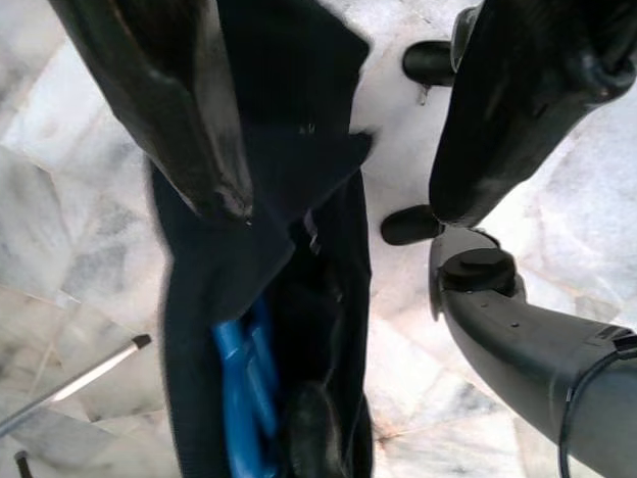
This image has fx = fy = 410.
Operator: What's the camera's distance to the spot at pixel (418,378)? Answer in centimeters.
Robot: The camera is 87.0 centimetres from the spot at pixel (418,378).
Operator: distance camera the spot at pixel (536,197)
Answer in centimeters.
Robot: The spot at pixel (536,197) sits about 73.9 centimetres away.
Operator: How far into the scene is the spot at pixel (95,453), counting from the camera? Answer in centimeters.
Robot: About 100.2 centimetres from the camera.
